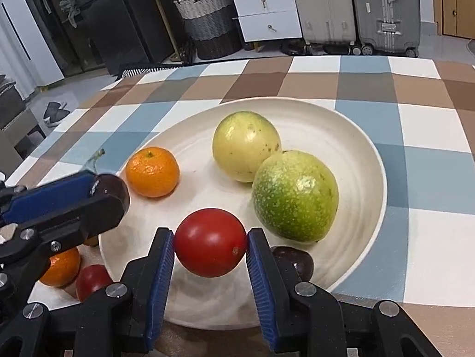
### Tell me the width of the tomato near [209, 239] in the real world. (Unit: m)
0.031

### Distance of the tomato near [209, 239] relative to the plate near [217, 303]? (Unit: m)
0.067

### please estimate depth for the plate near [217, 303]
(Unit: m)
0.157

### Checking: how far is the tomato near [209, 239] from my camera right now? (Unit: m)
0.116

